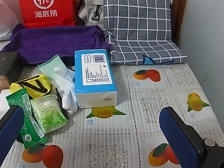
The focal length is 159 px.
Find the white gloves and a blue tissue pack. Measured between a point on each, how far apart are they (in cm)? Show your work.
White gloves: pixel (69, 89), depth ≈ 37.3 cm
Blue tissue pack: pixel (95, 74), depth ≈ 36.5 cm
Difference in the image plane ≈ 7.4 cm
Depth difference = 37.3 - 36.5 = 0.8 cm
Distance = √(difference in the image plane² + depth difference²) = √(7.4² + 0.8²) = 7.4 cm
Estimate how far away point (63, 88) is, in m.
0.404
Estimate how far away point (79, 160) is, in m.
0.255
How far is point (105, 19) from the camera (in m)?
0.544
